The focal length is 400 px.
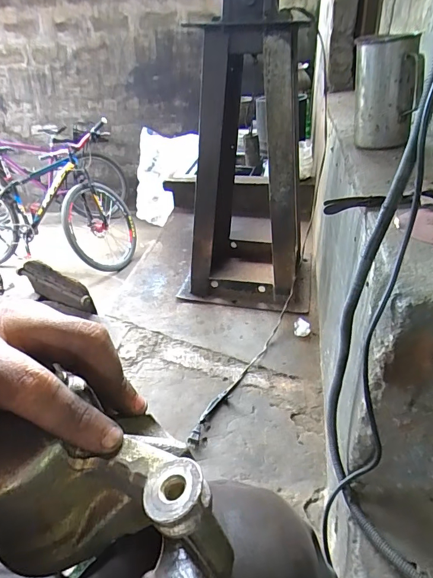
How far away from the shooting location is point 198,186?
3.948 feet

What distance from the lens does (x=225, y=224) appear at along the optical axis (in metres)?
1.56

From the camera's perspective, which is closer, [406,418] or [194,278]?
[406,418]

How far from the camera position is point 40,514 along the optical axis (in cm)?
15.7

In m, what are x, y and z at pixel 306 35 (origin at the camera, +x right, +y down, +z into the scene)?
(0.520, -1.466, 2.311)

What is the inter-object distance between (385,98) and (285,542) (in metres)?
0.82

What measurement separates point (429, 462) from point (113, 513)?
0.46 metres

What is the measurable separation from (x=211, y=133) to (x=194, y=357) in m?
0.65

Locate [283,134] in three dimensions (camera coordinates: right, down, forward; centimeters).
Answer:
(17.4, -40.3, 104.1)

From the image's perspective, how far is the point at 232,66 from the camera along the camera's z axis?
108.8 centimetres

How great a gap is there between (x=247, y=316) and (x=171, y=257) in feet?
1.65

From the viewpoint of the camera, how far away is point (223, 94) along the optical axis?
110.0 centimetres

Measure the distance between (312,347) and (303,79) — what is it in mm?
2139

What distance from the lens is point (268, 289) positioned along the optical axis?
128.1cm

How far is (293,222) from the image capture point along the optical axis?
1139 mm

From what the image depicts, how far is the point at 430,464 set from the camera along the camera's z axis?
49.0 centimetres

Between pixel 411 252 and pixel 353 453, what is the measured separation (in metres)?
0.26

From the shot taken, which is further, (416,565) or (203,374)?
(203,374)

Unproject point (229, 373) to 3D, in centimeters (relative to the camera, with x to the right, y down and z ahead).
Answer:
(3.4, 21.5, 101.5)

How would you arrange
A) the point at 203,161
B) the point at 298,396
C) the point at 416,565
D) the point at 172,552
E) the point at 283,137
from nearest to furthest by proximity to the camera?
the point at 172,552
the point at 416,565
the point at 298,396
the point at 283,137
the point at 203,161

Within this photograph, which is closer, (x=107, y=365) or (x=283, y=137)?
(x=107, y=365)

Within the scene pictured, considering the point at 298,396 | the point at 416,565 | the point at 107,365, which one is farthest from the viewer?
the point at 298,396

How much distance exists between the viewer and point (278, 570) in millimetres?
222
